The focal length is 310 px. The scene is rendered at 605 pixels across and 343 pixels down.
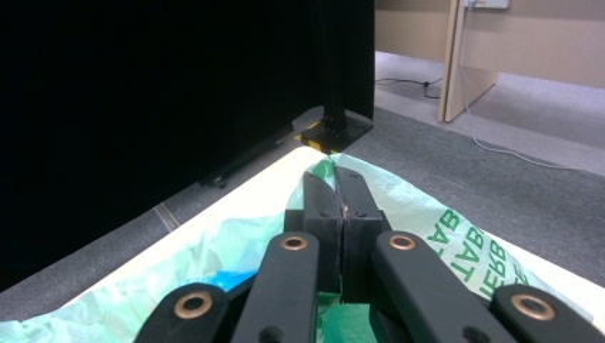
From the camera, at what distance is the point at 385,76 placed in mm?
2269

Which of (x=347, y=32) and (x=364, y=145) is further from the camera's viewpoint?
(x=364, y=145)

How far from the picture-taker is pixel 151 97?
3.799 feet

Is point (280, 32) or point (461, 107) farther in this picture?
point (461, 107)

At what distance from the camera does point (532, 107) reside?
5.507ft

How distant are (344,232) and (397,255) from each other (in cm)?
1.8

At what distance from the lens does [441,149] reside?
1.55 metres

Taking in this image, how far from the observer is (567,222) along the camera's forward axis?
1.12 meters

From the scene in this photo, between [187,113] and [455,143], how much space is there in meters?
1.28

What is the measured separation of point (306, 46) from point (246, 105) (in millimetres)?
417

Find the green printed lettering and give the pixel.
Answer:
[475, 250]

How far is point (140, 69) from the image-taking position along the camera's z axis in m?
1.09

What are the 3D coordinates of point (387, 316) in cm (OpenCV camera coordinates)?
(1.9, 3.2, 6.9)

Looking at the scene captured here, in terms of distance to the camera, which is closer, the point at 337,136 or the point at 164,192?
the point at 164,192

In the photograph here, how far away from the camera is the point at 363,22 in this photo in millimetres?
1325

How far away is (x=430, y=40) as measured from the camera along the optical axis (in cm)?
154.0

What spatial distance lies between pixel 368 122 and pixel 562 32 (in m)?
0.90

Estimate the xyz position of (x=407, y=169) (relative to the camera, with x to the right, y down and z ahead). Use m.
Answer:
(0.500, -0.010, 1.473)
